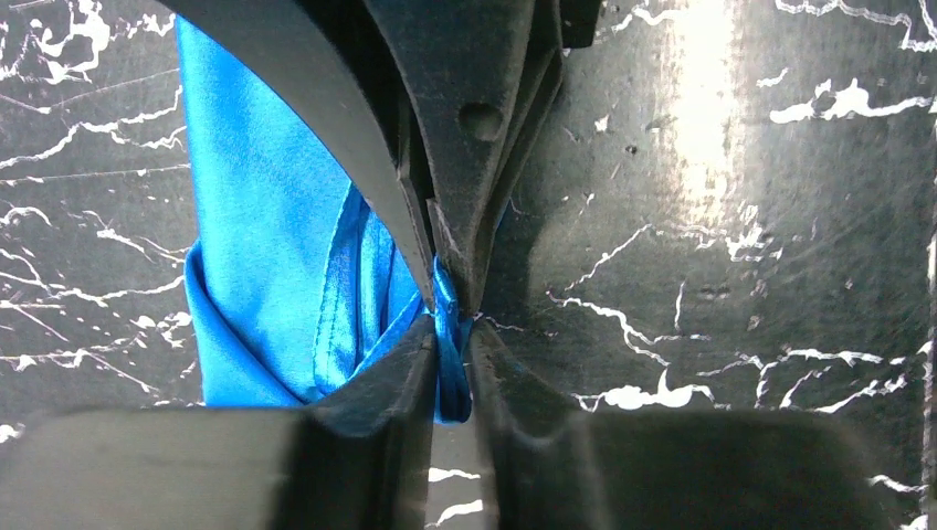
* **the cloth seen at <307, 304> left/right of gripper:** Left.
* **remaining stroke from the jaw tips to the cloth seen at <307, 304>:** 2.5 centimetres.
